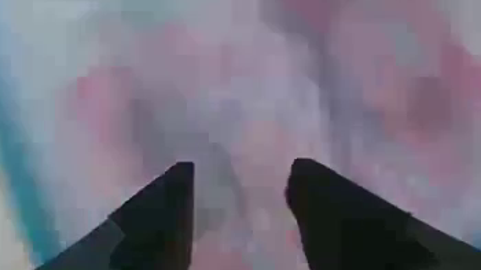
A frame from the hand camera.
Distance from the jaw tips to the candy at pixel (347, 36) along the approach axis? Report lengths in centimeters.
10.8 cm
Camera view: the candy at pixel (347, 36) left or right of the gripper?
Right
